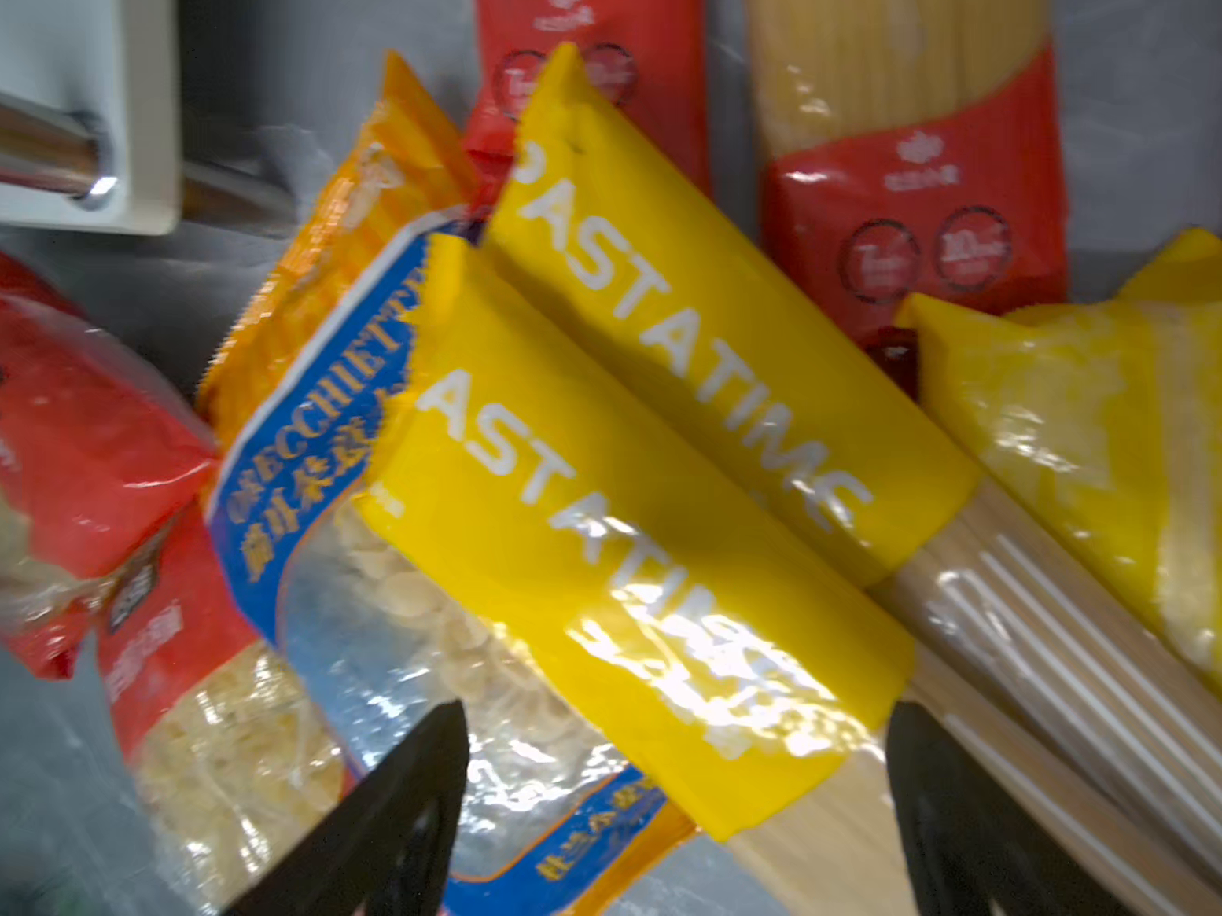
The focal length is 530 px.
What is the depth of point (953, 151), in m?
0.140
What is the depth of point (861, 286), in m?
0.149
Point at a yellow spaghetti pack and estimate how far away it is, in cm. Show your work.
Location: (541, 494)
Opposite edges: (409, 381), (841, 762)
Size in the image = sqrt((841 - 409)^2 + (762 - 381)^2) = 576 px
Physical size ≈ 13.9 cm
Depth = focal length * physical size / size in the image = 530 * 13.9 / 576 = 12.8 cm
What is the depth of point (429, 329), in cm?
14.4
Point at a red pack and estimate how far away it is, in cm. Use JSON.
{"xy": [631, 16], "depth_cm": 16.0}
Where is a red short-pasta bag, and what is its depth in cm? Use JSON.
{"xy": [53, 449], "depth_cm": 20.2}
